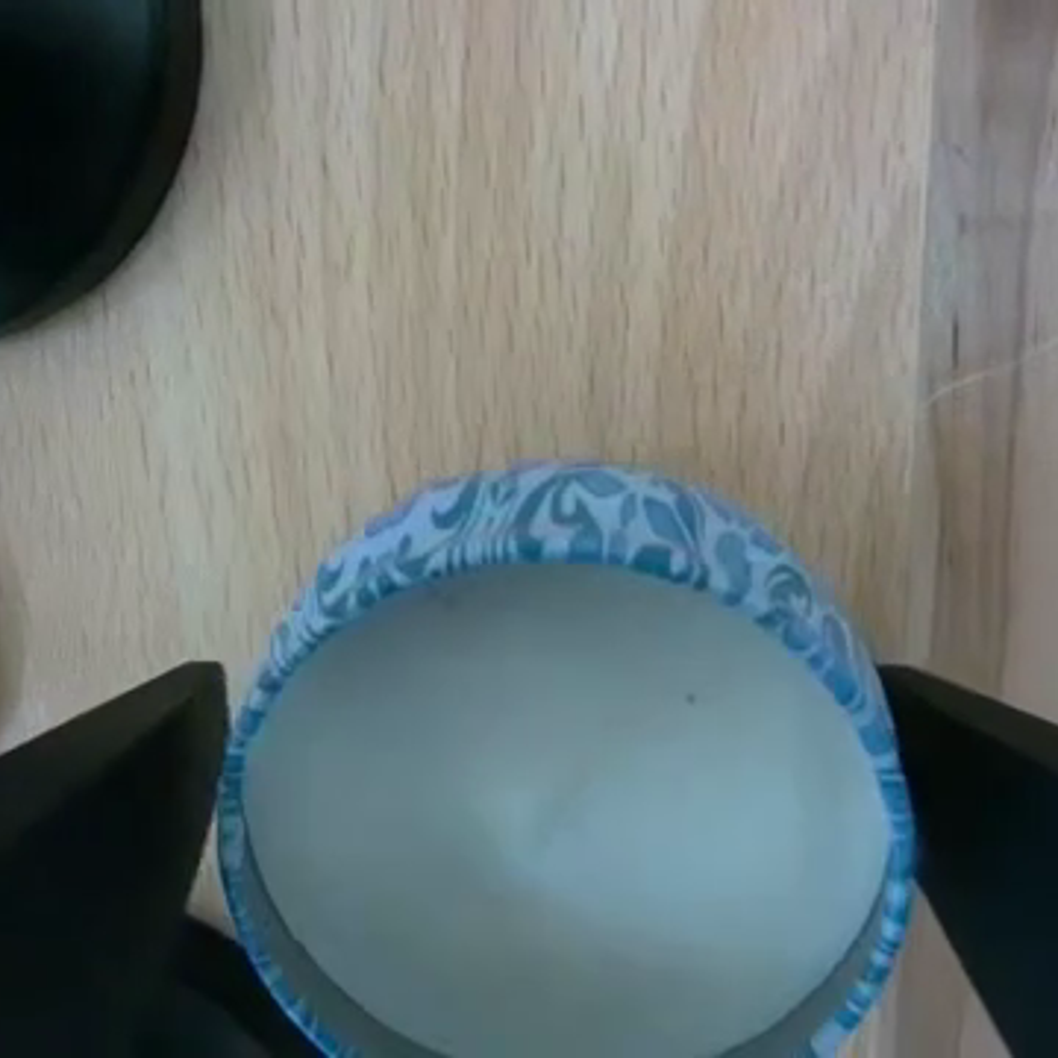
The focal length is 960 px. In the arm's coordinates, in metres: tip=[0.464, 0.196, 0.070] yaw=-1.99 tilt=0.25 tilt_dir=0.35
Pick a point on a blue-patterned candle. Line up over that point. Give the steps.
Blue-patterned candle: at (559, 750)
Going straight down, the gripper lands at: (554, 703)
Error right in the image ~ 0.002 m
Error up in the image ~ 0.002 m
Image right, in the arm's axes = (cos(yaw), sin(yaw)) = (cos(-1.99), sin(-1.99)) = (-0.407, -0.913)
Image up, in the arm's axes = (-sin(yaw), cos(yaw)) = (0.913, -0.407)
Move = error right * image right + error up * image up = 0.002 * (-0.407, -0.913) + 0.002 * (0.913, -0.407) = (0.001, -0.003) m
Target = tip + move = (0.464, 0.196) + (0.001, -0.003) = (0.465, 0.193) m
Length of the move = sqrt(0.001**2 + (-0.003)**2) = 0.003 m
Lined up already (within 0.02 m)? 0.003 < 0.02, so yes
